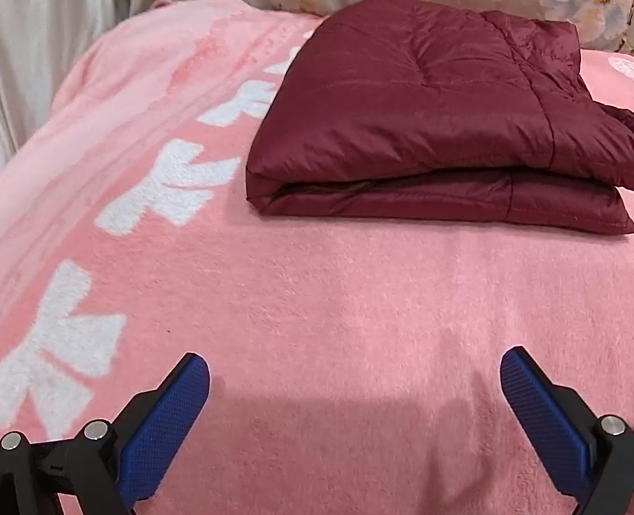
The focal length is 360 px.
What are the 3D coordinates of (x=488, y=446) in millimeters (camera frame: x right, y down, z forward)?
(62, 71, 108)

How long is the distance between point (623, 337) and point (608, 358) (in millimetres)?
18

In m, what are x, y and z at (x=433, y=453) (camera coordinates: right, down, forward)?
(0.041, 0.072, 0.111)

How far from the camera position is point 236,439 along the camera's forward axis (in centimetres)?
12.3

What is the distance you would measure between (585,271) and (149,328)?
0.231 m

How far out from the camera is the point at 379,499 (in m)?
0.102

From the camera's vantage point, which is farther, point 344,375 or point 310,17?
point 310,17

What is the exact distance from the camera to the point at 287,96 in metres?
0.204

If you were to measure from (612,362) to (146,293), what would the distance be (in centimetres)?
23.6

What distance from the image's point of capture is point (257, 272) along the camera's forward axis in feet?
0.596

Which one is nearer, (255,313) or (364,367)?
(364,367)

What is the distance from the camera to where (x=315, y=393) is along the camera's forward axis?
13.4 cm

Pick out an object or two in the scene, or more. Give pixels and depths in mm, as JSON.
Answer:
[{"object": "folded jacket", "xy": [434, 126], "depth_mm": 159}, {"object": "pink blanket", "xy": [353, 289], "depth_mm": 168}]

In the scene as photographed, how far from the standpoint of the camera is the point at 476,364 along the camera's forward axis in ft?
0.434

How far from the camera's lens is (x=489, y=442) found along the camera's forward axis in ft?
0.358

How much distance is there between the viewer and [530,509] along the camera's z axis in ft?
0.284

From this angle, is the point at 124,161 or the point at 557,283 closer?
the point at 557,283

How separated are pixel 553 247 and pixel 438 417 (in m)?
0.121
